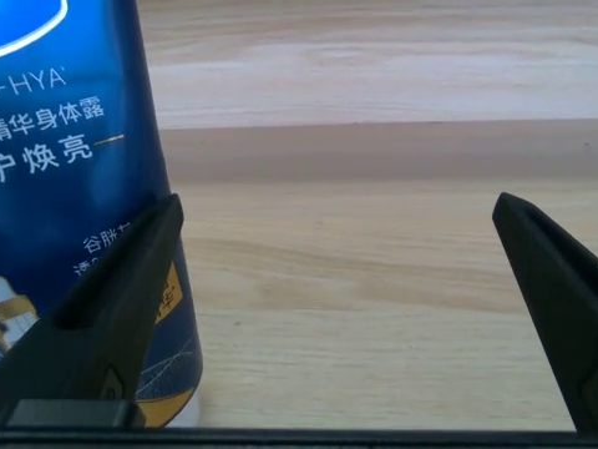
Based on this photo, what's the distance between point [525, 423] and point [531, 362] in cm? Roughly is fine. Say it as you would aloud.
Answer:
Three centimetres.
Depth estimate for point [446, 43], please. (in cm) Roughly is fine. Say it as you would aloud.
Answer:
Forty centimetres.
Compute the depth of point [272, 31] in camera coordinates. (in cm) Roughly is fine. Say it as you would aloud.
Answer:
Forty-one centimetres.
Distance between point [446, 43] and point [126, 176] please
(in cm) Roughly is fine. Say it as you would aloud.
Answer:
Thirty-eight centimetres.
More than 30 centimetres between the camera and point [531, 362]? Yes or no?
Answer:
No.
